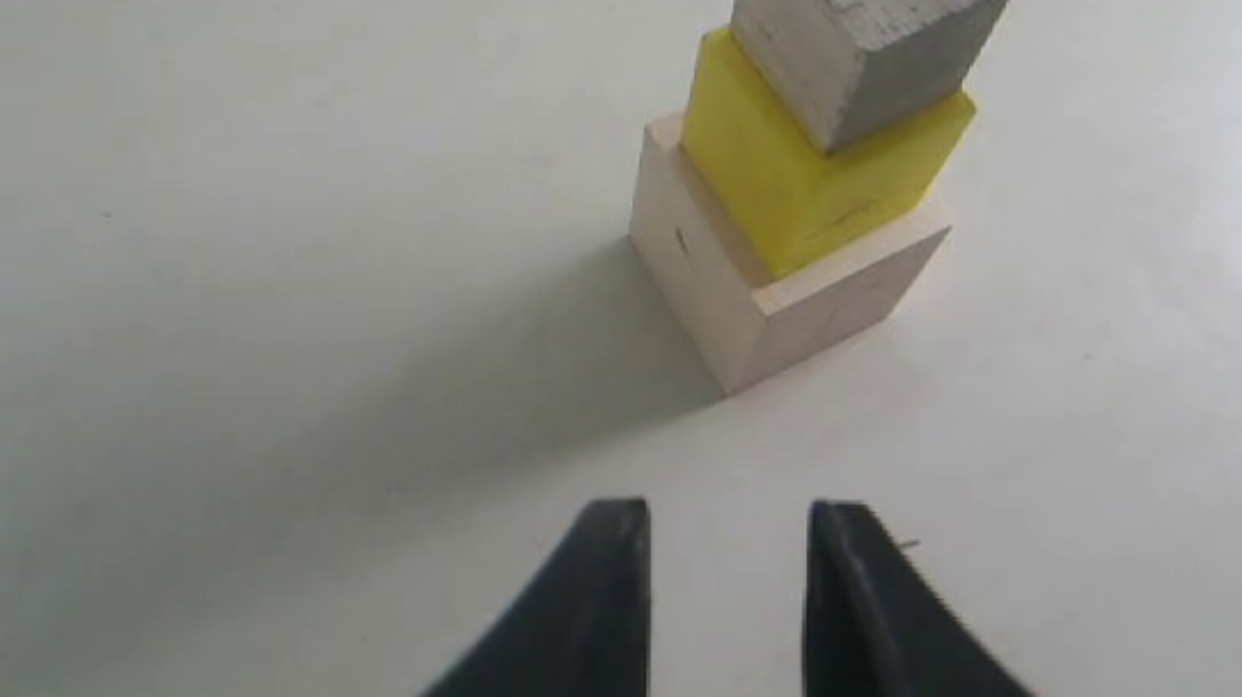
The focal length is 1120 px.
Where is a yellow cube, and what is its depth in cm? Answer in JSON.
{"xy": [796, 198], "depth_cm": 32.5}
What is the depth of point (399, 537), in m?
0.39
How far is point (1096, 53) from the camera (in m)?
0.53
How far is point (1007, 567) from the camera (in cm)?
41.6
